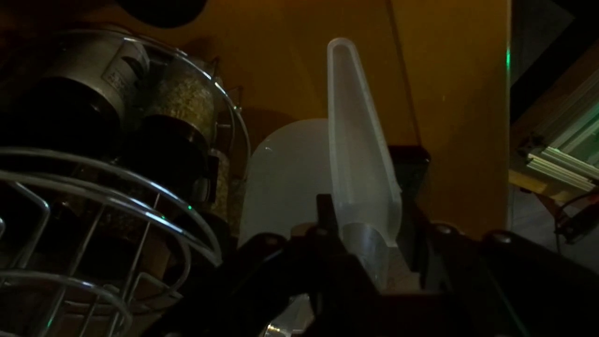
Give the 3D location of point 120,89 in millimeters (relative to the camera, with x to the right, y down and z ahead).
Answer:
(-105, -47, 198)

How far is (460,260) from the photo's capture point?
0.100 meters

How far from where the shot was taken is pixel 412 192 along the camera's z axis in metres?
0.333

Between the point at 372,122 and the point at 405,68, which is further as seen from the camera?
the point at 405,68

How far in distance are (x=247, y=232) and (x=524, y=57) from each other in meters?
1.174

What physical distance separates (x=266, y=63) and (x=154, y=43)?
7.9 cm

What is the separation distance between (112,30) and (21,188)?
0.115 metres

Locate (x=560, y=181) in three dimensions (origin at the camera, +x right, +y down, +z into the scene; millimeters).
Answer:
(370, 16, 492)

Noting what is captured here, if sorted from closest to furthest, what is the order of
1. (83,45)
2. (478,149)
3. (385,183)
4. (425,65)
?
(385,183)
(83,45)
(425,65)
(478,149)

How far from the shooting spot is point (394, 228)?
0.525 ft

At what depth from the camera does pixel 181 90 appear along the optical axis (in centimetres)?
21.0

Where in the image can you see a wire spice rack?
(154, 215)

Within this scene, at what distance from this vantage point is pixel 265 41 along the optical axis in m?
0.251

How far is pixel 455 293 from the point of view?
8.8 centimetres

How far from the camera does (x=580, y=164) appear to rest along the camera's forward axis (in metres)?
0.453

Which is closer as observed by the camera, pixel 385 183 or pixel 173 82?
pixel 385 183

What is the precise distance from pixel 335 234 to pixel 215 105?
0.478 ft

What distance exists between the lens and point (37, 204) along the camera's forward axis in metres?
0.185
